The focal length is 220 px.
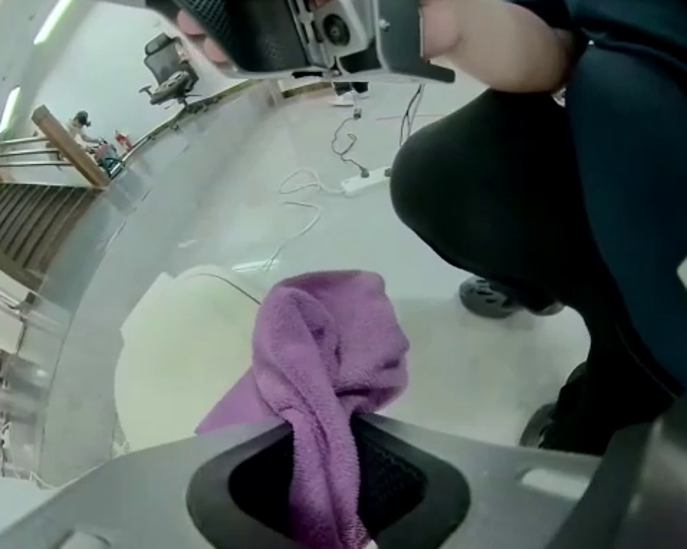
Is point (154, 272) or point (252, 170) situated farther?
point (252, 170)

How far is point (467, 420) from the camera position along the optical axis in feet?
1.291

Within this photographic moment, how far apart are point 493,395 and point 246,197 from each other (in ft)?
4.062

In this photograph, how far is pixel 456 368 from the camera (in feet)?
1.520

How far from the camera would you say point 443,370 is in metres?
0.467

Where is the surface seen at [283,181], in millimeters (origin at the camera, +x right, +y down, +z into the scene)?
(-288, -467, 1034)

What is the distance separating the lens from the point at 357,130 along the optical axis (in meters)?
1.253

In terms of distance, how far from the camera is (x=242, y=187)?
1100 mm

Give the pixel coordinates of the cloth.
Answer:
(334, 358)

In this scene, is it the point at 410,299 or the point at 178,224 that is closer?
the point at 410,299

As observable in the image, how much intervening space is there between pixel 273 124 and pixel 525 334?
2.135 meters

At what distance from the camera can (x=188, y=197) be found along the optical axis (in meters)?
1.044

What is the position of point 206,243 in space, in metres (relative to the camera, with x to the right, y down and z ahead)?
(-0.621, -0.157, 0.891)

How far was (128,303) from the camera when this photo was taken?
26.26 inches

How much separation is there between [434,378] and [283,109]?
2.488 m

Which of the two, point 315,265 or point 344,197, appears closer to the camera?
point 315,265

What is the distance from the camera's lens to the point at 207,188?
3.890 feet

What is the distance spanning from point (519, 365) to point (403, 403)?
1.025ft
